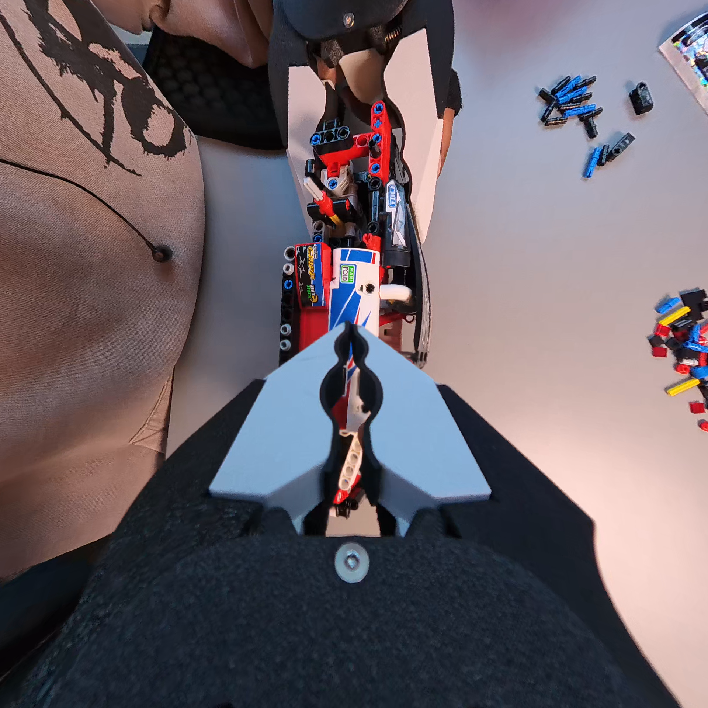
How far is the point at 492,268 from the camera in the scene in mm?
261

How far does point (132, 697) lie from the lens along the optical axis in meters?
0.037

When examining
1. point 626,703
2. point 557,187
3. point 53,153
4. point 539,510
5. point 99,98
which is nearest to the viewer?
point 626,703

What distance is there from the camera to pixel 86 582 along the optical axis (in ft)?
2.043

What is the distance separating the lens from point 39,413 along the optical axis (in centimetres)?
18.9

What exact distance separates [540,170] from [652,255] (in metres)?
0.116

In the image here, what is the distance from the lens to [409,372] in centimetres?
10.1

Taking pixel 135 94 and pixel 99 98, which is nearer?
pixel 99 98

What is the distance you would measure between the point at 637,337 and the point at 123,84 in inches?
17.48

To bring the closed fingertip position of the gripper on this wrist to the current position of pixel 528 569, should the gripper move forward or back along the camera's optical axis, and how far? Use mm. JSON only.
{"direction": "back", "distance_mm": 101}

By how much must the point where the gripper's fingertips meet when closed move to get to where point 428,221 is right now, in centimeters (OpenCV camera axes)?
(4.7, -7.0, 3.6)

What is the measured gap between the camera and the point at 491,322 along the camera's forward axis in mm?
260

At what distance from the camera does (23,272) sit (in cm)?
17.0

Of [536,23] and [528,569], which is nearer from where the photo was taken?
[528,569]

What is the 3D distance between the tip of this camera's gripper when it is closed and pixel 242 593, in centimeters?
12.0

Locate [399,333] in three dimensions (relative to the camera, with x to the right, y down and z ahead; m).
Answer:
(0.033, -0.015, 0.215)

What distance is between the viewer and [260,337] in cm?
28.2

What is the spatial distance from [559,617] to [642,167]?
1.164ft

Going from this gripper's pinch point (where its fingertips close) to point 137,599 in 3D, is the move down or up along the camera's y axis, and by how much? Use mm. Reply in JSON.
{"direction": "down", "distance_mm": 52}

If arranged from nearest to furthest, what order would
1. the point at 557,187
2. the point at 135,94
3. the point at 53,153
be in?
the point at 53,153, the point at 135,94, the point at 557,187

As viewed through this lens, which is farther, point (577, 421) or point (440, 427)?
point (577, 421)

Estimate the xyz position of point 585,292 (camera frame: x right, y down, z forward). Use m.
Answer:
(0.196, -0.052, 0.252)

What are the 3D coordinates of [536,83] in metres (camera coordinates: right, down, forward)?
(0.160, -0.237, 0.261)

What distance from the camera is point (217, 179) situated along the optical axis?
0.954 feet

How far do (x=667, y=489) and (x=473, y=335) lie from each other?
0.196 meters

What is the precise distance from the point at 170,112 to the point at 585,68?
0.357m

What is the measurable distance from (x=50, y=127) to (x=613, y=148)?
40.2cm
